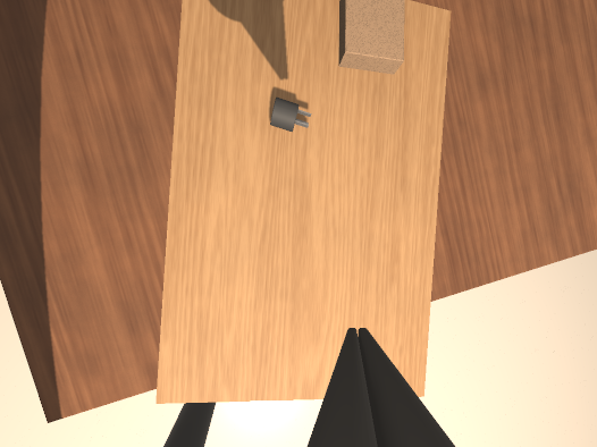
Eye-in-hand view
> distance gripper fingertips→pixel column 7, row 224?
approx 384 mm
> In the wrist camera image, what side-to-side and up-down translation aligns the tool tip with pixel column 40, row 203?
Just 303 mm left and 40 mm up.
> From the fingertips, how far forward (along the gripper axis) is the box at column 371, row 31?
It's 303 mm.
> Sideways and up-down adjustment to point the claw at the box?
Move 35 mm right and 224 mm up to align with the box.
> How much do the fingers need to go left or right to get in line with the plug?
Something like 57 mm left.
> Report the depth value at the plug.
Around 349 mm.
